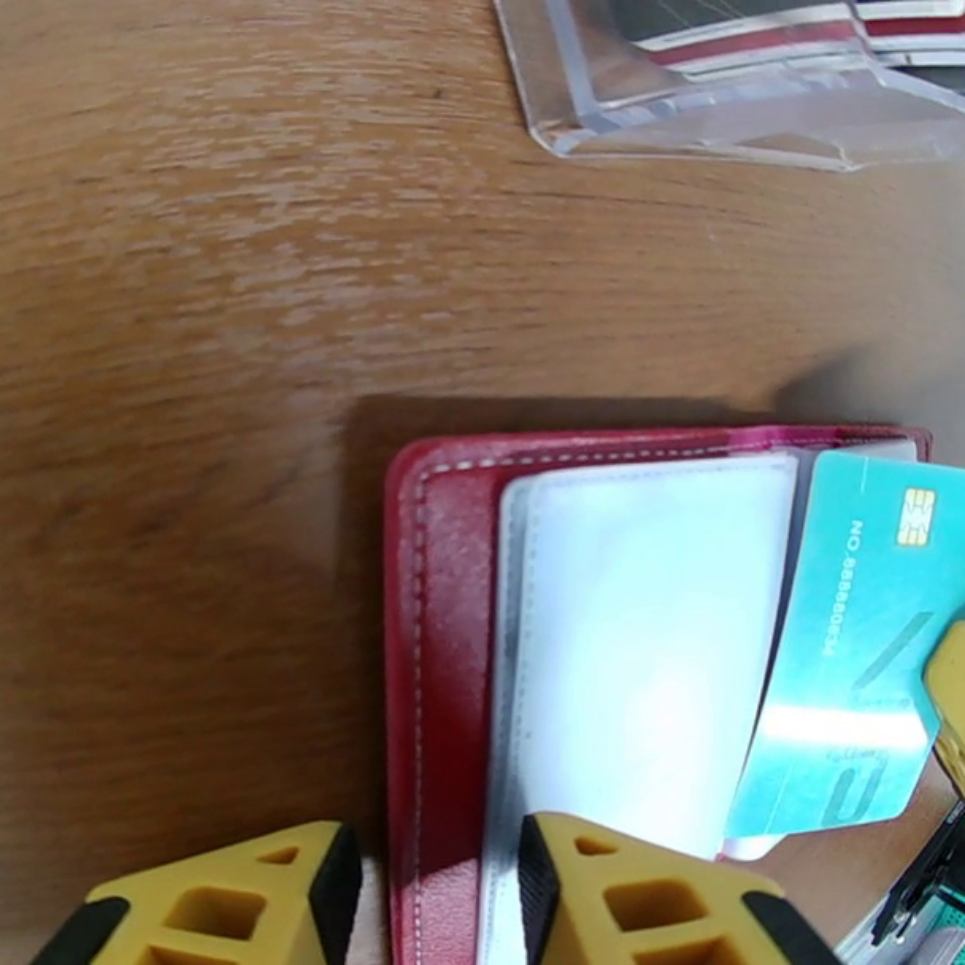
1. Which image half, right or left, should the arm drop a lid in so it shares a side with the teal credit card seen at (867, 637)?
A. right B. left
A
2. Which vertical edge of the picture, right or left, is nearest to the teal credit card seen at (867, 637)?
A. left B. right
B
